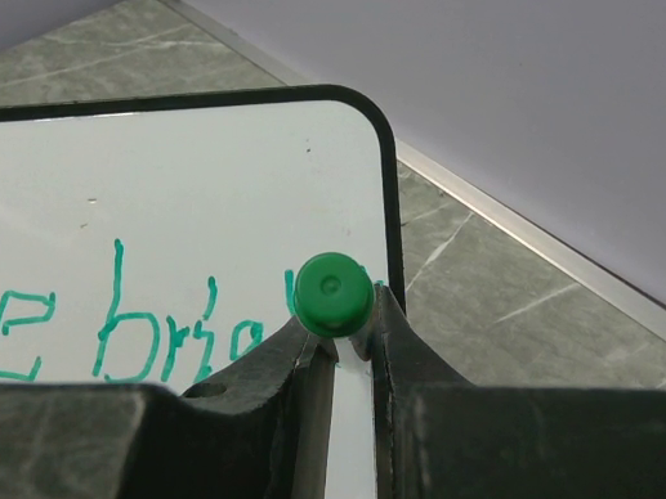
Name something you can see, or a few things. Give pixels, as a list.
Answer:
- green marker (334, 293)

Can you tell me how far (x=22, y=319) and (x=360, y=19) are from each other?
333mm

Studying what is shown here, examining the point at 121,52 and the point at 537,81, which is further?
the point at 121,52

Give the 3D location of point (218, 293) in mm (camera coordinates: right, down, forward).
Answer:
(-41, 16, 185)

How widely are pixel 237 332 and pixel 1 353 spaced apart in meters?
0.09

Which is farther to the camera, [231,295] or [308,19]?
[308,19]

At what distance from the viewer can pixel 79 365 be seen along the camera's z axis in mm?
190

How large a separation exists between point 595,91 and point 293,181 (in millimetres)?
207

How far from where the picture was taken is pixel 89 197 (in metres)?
0.19

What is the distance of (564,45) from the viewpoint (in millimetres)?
281

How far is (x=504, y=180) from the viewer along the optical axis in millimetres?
388

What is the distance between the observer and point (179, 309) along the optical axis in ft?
0.61

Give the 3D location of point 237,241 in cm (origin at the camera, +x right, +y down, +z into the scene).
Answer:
(-3.4, -0.3, 18.6)

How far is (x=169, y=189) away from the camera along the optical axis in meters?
0.19

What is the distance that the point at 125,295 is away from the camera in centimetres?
18.9

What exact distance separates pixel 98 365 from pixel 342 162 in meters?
0.12

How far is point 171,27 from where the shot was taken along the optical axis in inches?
23.37

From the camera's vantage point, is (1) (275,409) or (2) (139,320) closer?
(1) (275,409)
